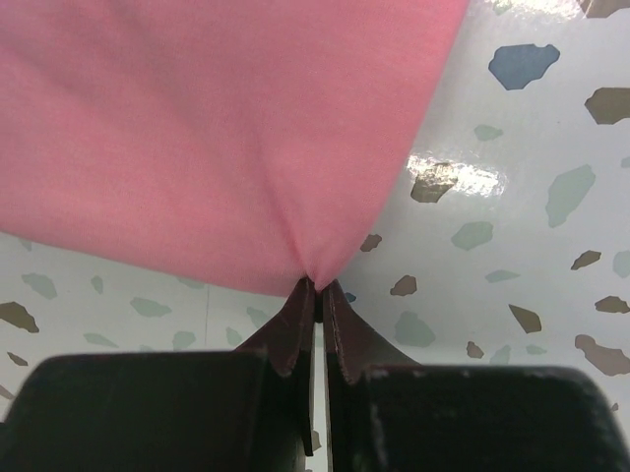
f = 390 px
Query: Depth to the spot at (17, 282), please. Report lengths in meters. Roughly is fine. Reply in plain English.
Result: From the viewpoint of this photo, the spot at (17, 282) is 0.16 meters away.
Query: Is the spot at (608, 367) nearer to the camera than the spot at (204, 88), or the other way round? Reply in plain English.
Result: Depth-wise, of the spot at (204, 88) and the spot at (608, 367), the nearer is the spot at (204, 88).
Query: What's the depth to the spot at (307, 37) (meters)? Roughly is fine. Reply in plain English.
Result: The range from the camera to the spot at (307, 37) is 0.11 meters.
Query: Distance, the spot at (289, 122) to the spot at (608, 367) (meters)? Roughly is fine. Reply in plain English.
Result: The vector from the spot at (289, 122) to the spot at (608, 367) has a length of 0.16 meters.
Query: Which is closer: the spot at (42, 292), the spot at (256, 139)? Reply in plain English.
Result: Between the spot at (42, 292) and the spot at (256, 139), the one closer to the camera is the spot at (256, 139).
